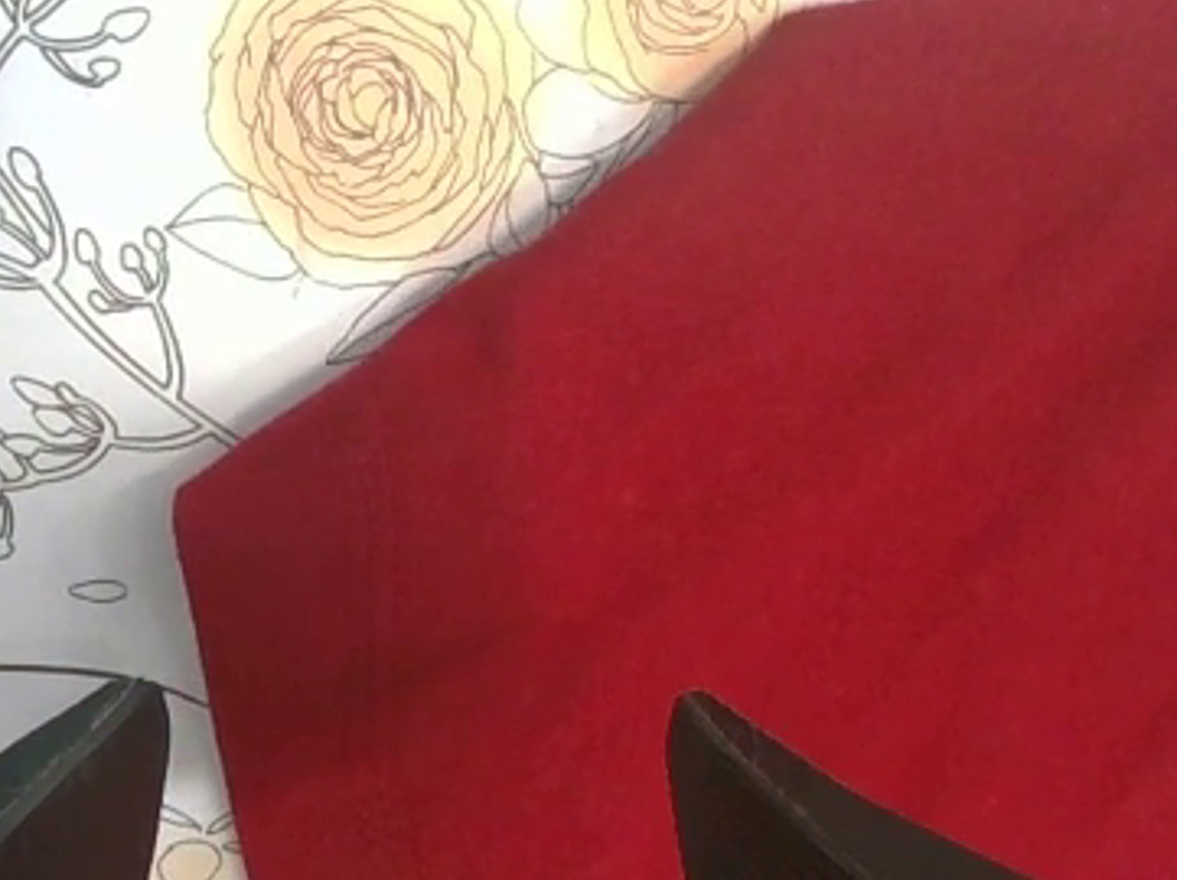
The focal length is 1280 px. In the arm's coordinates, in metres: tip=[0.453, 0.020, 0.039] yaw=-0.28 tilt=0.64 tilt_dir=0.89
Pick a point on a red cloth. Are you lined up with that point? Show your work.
Red cloth: pixel (999, 409)
Spot straight below the gripper: (358, 642)
Gap right in the image ~ 0.096 m
Gap up in the image ~ 0.028 m
Image right, in the arm's axes = (cos(yaw), sin(yaw)) = (cos(-0.28), sin(-0.28)) = (0.961, -0.276)
Image up, in the arm's axes = (-sin(yaw), cos(yaw)) = (0.276, 0.961)
Move = gap right * image right + gap up * image up = 0.096 * (0.961, -0.276) + 0.028 * (0.276, 0.961) = (0.100, 0.000) m
Target = tip + move = (0.453, 0.020) + (0.100, 0.000) = (0.553, 0.020) m
Length of the move = sqrt(0.100**2 + 0.000**2) = 0.100 m
Lined up (within 0.02 m)? 0.100 >= 0.02, so no
